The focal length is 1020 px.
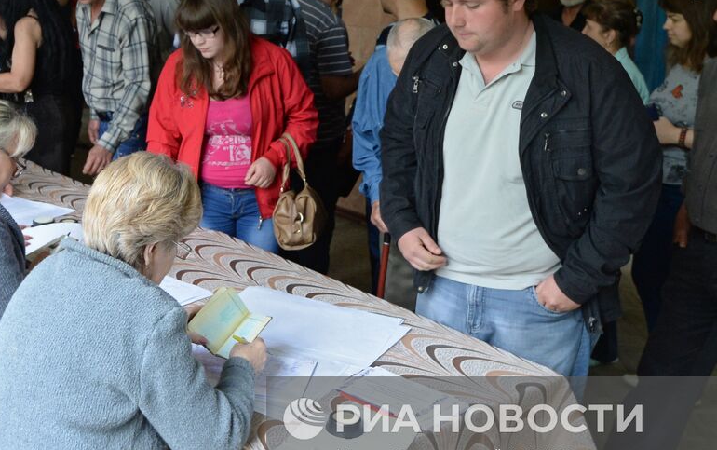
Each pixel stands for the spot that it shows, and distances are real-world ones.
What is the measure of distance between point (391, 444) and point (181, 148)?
71.8 inches

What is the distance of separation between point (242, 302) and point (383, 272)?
1504mm

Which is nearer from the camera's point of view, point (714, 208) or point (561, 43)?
point (561, 43)

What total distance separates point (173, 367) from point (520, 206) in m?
1.03

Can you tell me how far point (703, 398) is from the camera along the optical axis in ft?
14.1

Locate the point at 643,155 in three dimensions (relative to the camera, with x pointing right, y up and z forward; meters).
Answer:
(0.62, 0.16, 2.30)

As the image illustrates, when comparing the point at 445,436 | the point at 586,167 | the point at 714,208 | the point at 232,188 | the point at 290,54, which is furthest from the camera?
the point at 290,54

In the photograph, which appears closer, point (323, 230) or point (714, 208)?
point (714, 208)

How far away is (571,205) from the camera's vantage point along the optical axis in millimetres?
2340

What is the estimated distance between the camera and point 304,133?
3.47 metres

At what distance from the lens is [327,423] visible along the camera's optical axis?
6.01 feet

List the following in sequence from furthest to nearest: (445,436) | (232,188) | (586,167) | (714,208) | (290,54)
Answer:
(290,54) → (232,188) → (714,208) → (586,167) → (445,436)

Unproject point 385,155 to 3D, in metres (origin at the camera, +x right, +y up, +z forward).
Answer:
(0.07, 0.18, 2.67)

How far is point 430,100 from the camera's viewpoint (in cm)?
246

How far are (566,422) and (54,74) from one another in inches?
123

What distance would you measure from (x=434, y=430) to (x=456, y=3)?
96 cm

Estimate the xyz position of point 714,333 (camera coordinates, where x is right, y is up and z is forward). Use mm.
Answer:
(997, -301, 2989)

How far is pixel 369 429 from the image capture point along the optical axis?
1.81 m

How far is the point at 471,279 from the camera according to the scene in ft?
8.08

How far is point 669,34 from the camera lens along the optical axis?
152 inches

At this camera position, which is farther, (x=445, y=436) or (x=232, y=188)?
(x=232, y=188)

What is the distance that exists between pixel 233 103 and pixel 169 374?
1793 mm

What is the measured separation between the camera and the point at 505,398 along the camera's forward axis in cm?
199
